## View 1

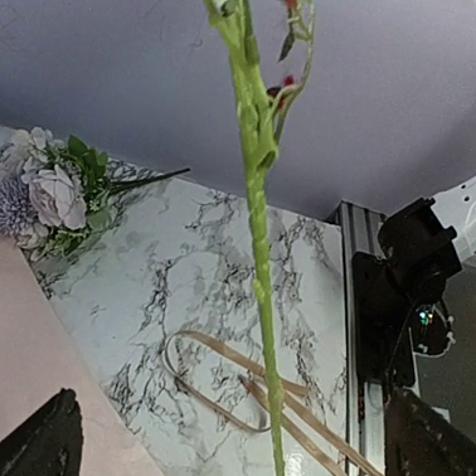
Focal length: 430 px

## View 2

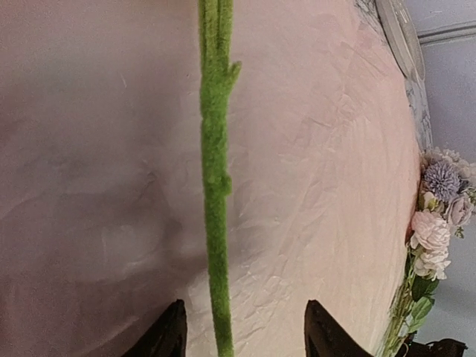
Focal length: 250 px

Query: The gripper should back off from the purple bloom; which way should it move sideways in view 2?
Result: left
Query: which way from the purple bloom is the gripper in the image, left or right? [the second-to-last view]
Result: right
